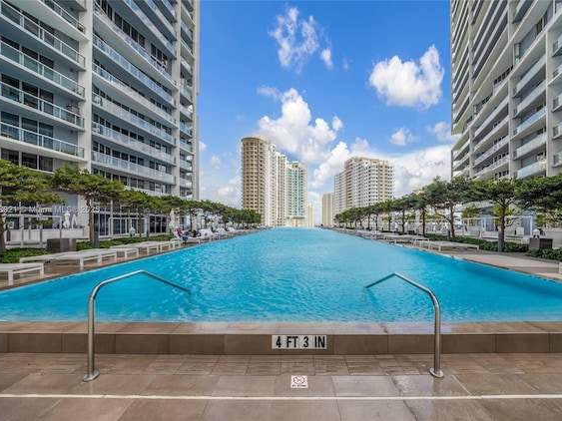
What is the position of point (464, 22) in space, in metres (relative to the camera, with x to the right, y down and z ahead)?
(32.59, -33.24, 46.96)

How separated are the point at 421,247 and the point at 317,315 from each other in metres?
14.2

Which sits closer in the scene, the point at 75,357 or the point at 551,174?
the point at 75,357

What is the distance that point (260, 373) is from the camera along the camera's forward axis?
337 cm

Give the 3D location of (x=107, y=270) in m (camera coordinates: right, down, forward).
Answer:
(-6.44, 2.26, 10.42)

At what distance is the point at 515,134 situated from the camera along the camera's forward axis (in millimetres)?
29803

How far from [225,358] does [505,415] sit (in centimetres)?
317

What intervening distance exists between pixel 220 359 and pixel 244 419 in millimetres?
1309

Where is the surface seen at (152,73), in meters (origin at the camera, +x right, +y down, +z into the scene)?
(-14.93, -15.98, 32.45)

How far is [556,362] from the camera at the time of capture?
347 centimetres

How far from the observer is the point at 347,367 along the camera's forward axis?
347cm

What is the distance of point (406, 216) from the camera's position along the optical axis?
40.1 metres

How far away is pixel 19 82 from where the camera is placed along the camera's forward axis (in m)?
19.7

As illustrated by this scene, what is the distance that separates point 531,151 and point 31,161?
145 ft

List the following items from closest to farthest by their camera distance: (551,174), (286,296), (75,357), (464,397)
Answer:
1. (464,397)
2. (75,357)
3. (286,296)
4. (551,174)

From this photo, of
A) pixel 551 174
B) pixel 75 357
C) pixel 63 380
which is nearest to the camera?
pixel 63 380

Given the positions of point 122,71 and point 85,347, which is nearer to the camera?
point 85,347

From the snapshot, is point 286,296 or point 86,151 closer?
point 286,296

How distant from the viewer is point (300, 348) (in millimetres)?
3825

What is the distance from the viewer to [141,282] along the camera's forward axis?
9.74 metres

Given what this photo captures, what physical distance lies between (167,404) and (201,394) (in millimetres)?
329

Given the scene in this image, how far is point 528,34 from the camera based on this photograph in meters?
28.1

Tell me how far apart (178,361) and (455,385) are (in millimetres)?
3412
